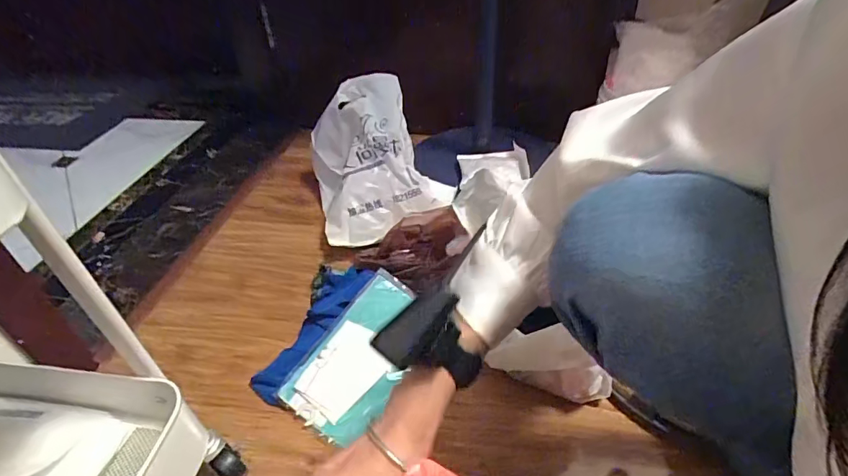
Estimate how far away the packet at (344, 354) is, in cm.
63.1
